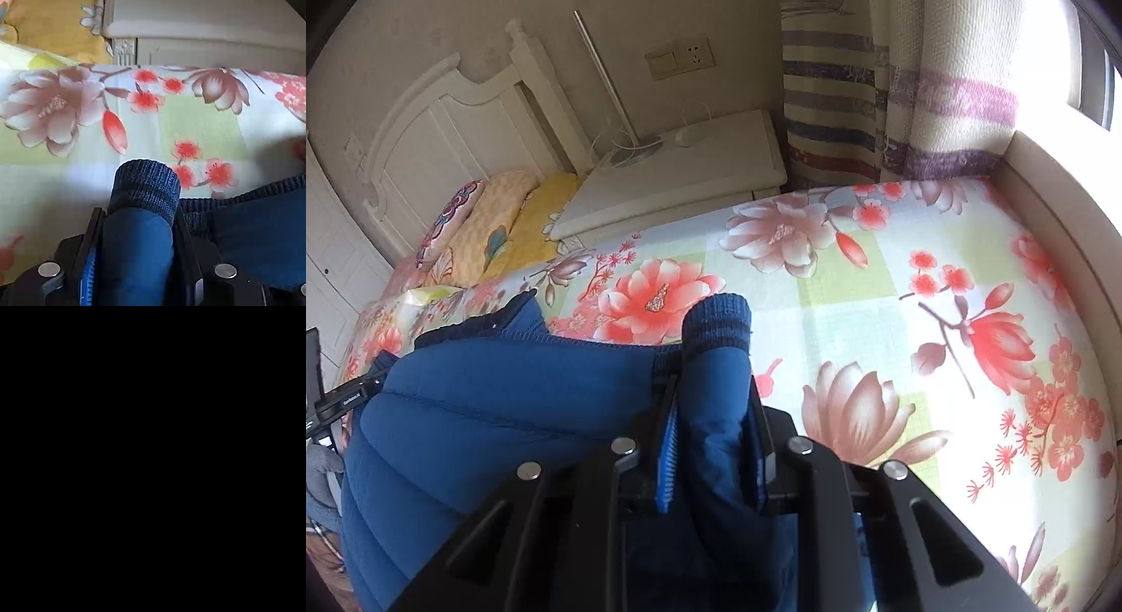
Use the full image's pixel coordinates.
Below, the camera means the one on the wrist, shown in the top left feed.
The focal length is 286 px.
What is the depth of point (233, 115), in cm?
19.7
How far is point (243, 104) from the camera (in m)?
0.204
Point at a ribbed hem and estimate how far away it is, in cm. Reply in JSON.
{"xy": [145, 184], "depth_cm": 11.1}
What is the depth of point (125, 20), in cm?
53.7
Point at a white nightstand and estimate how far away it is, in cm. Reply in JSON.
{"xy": [205, 13], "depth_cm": 57.4}
